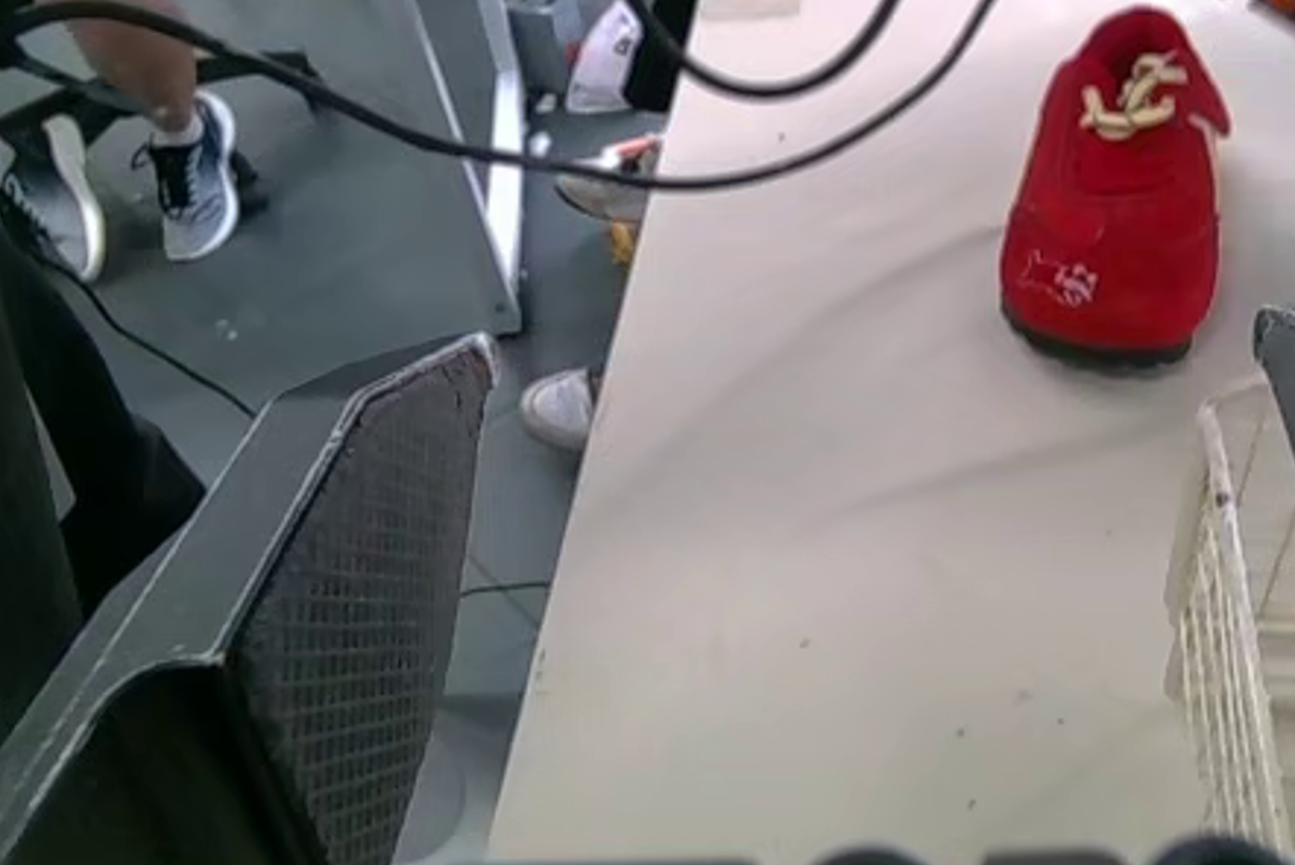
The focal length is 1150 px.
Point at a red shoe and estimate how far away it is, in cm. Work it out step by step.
Position in the image: (1108, 247)
Endpoints: (1027, 170), (1218, 202)
Span in pixels = sqrt((1218 - 1027)**2 + (202 - 170)**2) = 194 px
Actual span ~ 6.6 cm
Distance = focal length * actual span / span in pixels = 1150 * 6.6 / 194 = 39.1 cm
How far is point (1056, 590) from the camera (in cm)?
32.7
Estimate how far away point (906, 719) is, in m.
0.30
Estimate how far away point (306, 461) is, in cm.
7.2
